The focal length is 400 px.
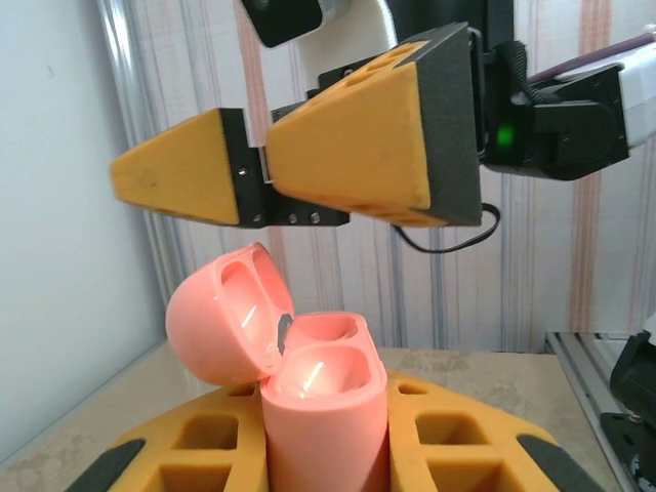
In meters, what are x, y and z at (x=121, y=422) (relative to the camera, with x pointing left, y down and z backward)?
(0.292, 0.259, -0.570)

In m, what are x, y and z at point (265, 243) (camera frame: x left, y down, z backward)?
(0.113, 0.000, -0.786)

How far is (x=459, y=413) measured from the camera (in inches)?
2.71

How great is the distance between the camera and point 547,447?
0.059 metres

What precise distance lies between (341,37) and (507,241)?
57.4 centimetres

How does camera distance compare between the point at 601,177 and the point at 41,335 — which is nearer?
the point at 601,177

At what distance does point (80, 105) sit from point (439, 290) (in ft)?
2.417

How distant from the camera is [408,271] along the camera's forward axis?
720 millimetres

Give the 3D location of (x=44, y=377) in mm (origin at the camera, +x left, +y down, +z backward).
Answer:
(465, 223, -657)

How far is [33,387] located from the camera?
639 mm

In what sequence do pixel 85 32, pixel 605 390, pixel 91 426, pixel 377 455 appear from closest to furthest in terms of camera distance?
pixel 377 455
pixel 605 390
pixel 91 426
pixel 85 32

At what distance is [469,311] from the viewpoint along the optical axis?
2.319ft

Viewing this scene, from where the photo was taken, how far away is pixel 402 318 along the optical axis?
0.746 metres

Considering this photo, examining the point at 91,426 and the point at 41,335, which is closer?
the point at 91,426

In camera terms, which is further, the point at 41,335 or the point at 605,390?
the point at 41,335

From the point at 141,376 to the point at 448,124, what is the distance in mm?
730

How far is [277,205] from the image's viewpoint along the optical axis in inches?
8.37

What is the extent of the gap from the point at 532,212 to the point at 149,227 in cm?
72.3

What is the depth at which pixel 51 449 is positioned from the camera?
533 millimetres

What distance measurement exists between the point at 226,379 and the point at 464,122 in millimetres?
92

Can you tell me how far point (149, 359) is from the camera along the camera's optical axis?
74.4cm

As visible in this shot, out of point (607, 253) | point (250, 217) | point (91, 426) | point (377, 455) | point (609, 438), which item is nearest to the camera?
point (377, 455)

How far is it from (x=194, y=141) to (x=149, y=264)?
0.784 meters
